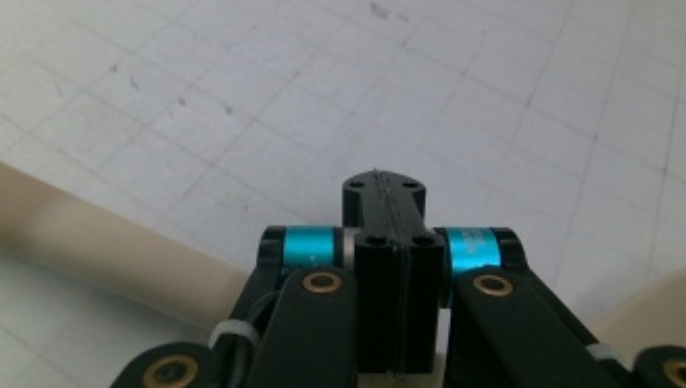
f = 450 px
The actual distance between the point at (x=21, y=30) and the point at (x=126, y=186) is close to 3 inches.
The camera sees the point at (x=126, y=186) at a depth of 5 inches.
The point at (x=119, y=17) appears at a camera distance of 6 inches.
